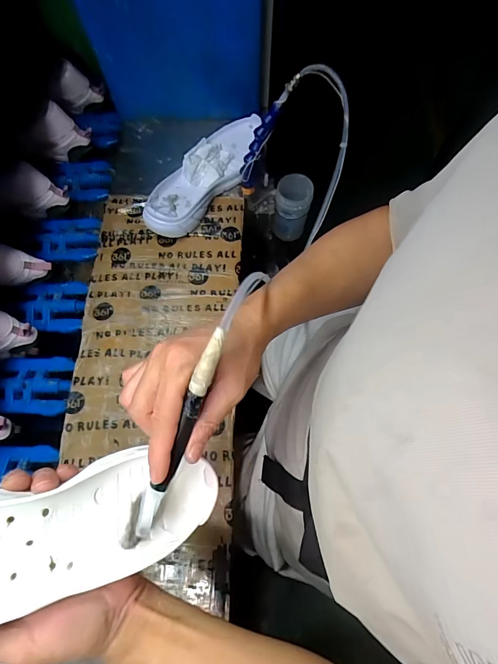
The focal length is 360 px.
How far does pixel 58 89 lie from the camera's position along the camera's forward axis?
711 mm

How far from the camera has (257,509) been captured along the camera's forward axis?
0.528m

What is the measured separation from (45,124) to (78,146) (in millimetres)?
65

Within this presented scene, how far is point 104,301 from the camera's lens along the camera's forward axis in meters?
0.575

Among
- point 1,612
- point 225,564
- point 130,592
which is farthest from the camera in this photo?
point 225,564

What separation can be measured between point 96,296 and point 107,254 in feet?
0.263

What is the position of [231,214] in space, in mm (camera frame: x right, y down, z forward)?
(-32, -206, 633)

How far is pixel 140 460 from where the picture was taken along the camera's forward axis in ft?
0.960

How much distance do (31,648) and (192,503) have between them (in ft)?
0.455

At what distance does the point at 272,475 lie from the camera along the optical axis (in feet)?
1.387

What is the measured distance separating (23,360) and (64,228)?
0.867ft

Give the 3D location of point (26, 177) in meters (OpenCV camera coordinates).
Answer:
(-0.394, -0.274, 0.617)

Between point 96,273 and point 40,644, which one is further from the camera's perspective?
point 96,273

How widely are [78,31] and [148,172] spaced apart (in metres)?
0.237

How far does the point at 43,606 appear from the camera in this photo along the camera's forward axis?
22.9cm

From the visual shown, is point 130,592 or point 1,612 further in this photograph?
point 130,592

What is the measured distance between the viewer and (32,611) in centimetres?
22.4

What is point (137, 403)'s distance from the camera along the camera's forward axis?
262 millimetres

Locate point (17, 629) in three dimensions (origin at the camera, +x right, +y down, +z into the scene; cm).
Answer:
(-15.1, 19.4, 22.4)

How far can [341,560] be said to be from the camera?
26.7cm

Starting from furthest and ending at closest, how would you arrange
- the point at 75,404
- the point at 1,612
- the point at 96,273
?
1. the point at 96,273
2. the point at 75,404
3. the point at 1,612

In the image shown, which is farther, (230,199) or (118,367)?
(230,199)

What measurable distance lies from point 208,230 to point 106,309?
22.0 cm
